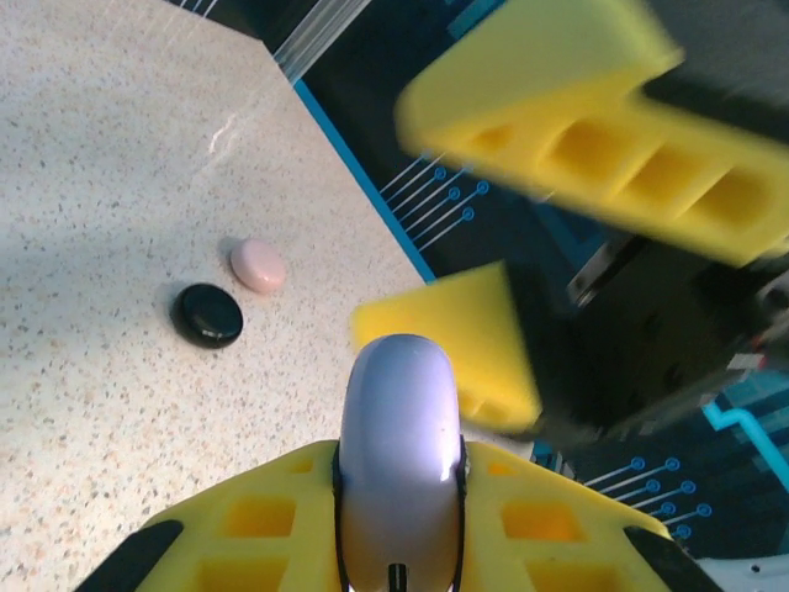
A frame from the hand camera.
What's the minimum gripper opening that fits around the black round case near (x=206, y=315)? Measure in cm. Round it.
5 cm.
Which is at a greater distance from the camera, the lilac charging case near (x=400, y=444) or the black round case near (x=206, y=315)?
The black round case.
